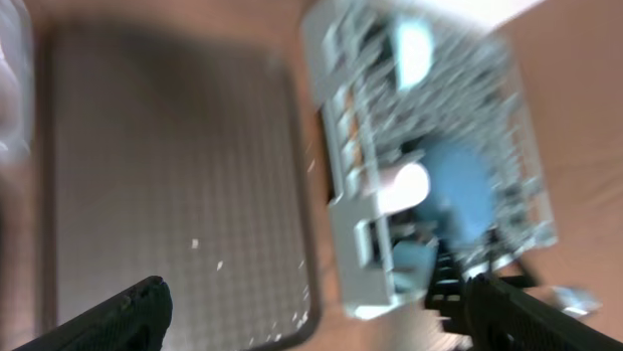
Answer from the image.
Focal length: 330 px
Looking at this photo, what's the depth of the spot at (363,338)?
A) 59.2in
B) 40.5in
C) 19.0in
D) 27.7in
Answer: C
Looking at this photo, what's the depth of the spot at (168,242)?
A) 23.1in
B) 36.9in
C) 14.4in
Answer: C
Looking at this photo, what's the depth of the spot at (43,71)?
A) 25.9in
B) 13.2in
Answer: B
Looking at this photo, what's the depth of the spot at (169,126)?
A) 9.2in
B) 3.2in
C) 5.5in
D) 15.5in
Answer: D
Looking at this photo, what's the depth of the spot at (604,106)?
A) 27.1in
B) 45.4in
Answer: A
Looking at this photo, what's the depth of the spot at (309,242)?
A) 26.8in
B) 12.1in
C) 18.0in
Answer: C
